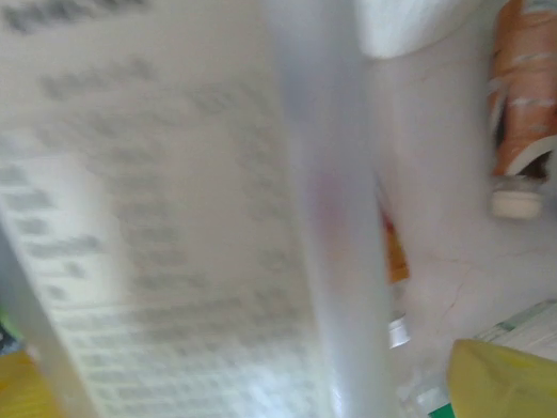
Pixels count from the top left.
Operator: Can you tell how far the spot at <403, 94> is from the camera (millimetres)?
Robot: Roughly 359 mm from the viewpoint.
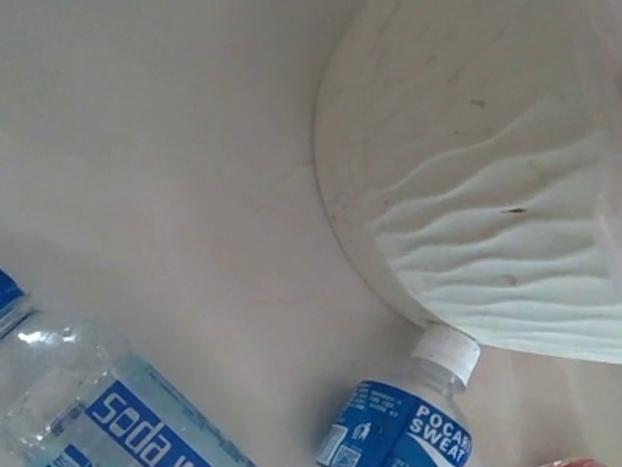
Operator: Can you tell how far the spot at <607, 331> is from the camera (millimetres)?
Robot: Roughly 193 mm from the viewpoint.
